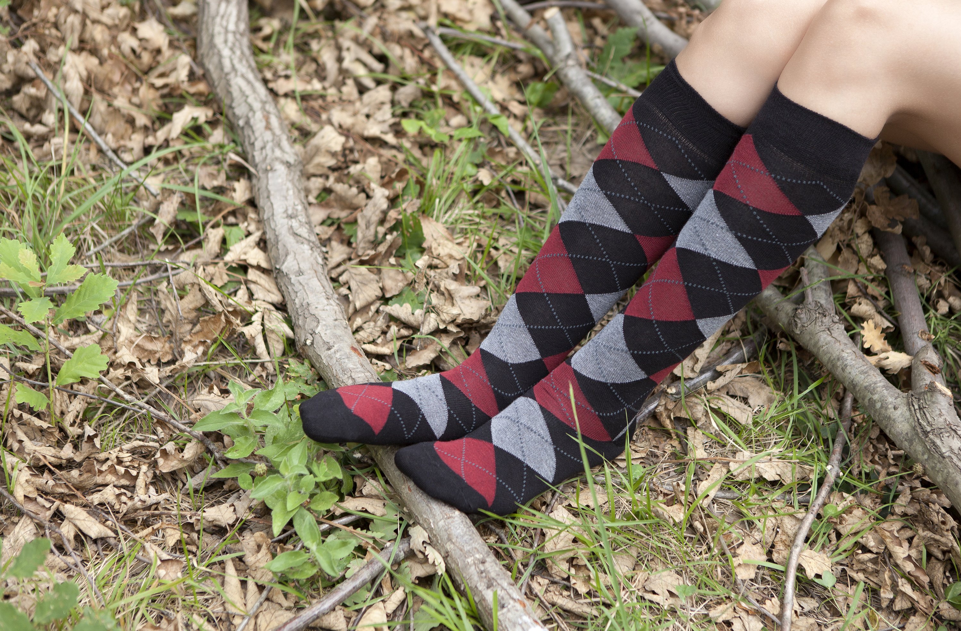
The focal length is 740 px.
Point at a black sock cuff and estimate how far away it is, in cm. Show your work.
Location: (812, 137)
Endpoints: (759, 112), (863, 163)
Apparent size = √((863 − 759)² + (163 − 112)²) = 116 px
True size ≈ 10.4 cm
Distance = focal length × true size ÷ apparent size = 740 × 10.4 ÷ 116 = 66.3 cm
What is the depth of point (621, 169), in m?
0.783
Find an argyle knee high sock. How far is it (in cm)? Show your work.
Location: (661, 315)
Endpoints: (458, 507), (849, 131)
Apparent size = √((849 − 458)² + (507 − 131)²) = 542 px
True size ≈ 54.4 cm
Distance = focal length × true size ÷ apparent size = 740 × 54.4 ÷ 542 = 74.3 cm
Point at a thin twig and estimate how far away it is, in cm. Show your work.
Location: (813, 510)
Endpoints: (782, 629), (849, 391)
Apparent size = √((849 − 782)² + (629 − 391)²) = 247 px
True size ≈ 26.0 cm
Distance = focal length × true size ÷ apparent size = 740 × 26.0 ÷ 247 = 77.9 cm
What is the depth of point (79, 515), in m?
0.732
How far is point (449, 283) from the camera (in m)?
0.962
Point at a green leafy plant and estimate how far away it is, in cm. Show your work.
Location: (285, 472)
Endpoints: (236, 381), (330, 575)
Apparent size = √((330 − 236)² + (575 − 381)²) = 216 px
True size ≈ 21.6 cm
Distance = focal length × true size ÷ apparent size = 740 × 21.6 ÷ 216 = 74.0 cm
